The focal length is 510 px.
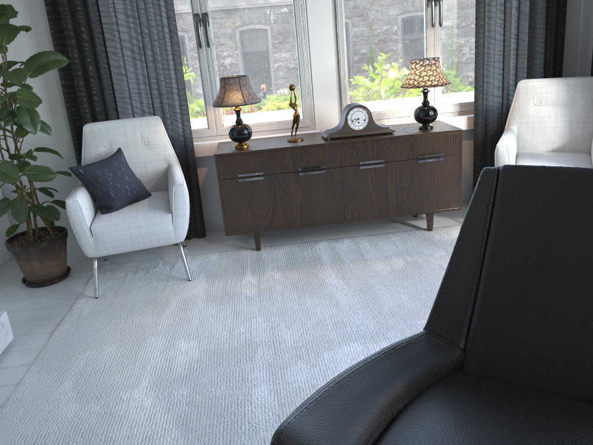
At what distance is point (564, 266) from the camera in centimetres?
117

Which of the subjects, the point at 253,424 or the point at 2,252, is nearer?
the point at 253,424

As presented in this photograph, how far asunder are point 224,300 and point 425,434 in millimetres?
1530

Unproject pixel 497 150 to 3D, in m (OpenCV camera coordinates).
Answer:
(1.09, -0.28, 2.79)

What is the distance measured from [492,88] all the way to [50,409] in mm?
2894

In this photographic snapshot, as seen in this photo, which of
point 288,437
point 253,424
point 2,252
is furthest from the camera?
point 2,252

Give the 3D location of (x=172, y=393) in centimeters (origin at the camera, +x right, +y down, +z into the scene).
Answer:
(-44, 68, 182)

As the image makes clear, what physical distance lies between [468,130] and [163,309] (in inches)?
88.6

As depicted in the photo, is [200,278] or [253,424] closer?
[253,424]

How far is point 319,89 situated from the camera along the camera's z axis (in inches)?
128

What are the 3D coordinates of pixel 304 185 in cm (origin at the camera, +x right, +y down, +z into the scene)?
(4, -10, 291)

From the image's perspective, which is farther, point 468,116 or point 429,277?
point 468,116

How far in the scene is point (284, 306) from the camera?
7.71 feet

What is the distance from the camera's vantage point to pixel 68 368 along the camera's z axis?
2.03 metres

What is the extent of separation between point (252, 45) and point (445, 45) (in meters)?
1.22

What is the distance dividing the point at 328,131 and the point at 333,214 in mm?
486

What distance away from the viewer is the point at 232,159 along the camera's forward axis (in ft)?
9.27

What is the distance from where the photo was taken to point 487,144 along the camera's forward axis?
10.9 ft

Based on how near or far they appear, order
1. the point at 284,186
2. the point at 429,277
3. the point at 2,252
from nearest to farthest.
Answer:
the point at 429,277
the point at 284,186
the point at 2,252

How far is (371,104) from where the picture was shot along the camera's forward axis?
3325 millimetres

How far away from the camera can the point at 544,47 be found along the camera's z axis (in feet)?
10.4

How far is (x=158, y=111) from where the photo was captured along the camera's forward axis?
3.03 metres

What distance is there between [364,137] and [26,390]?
2028 millimetres
